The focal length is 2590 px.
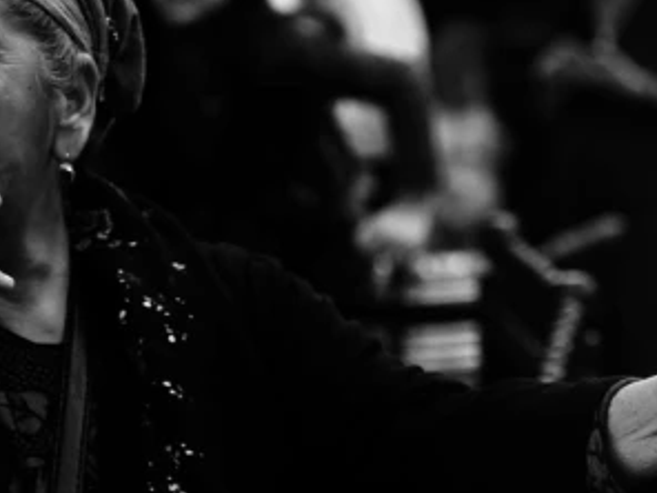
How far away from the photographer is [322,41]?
642 centimetres

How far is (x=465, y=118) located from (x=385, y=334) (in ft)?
19.5

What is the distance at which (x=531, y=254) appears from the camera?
679 centimetres

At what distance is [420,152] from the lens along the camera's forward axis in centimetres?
781

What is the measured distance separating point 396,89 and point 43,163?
4165mm

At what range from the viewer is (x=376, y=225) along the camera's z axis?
793 centimetres

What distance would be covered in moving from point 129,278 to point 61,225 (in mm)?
109

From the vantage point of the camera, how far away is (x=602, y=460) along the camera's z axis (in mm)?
2930

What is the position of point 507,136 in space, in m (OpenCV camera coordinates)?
(0.76, -0.47, 11.07)

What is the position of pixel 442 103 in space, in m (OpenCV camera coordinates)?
(0.54, -0.67, 12.24)

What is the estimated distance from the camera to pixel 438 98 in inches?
470

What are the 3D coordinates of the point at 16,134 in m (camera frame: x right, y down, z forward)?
(-0.35, -0.12, 2.89)

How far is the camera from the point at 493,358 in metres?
6.19

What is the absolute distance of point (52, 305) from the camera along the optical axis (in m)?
2.98

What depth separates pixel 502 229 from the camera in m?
6.97

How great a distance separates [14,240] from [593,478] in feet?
2.33
